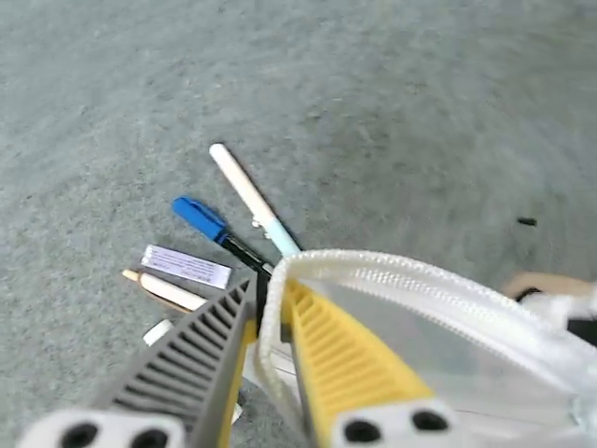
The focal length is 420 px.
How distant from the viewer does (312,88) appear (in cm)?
30.5

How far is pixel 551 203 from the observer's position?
30.6 centimetres

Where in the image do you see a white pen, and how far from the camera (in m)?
(244, 194), 0.293 m

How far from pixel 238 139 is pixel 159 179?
61 mm

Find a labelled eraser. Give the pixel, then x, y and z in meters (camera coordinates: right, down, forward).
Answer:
(187, 267), at (-0.068, 0.032, 0.283)

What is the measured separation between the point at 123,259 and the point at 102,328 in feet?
0.156

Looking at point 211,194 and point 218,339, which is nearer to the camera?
point 218,339

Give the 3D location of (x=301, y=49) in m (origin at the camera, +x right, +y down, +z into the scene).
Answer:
(0.010, -0.123, 0.307)

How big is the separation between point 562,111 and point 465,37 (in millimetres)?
90

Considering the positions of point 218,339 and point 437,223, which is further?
point 437,223

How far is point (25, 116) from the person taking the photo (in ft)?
0.966

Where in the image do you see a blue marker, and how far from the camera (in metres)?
(207, 222), 0.283 metres

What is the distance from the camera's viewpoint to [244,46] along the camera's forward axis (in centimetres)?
30.5

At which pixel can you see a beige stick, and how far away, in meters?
[160, 289], 0.279 meters

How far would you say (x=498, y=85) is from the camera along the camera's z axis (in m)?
0.312

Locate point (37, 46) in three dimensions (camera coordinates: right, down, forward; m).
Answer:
(-0.176, -0.122, 0.299)

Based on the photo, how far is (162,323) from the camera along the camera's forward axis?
28.3 centimetres

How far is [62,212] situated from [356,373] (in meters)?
0.264

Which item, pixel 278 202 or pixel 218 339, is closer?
pixel 218 339

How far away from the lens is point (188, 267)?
283mm

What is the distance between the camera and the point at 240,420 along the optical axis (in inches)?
11.15
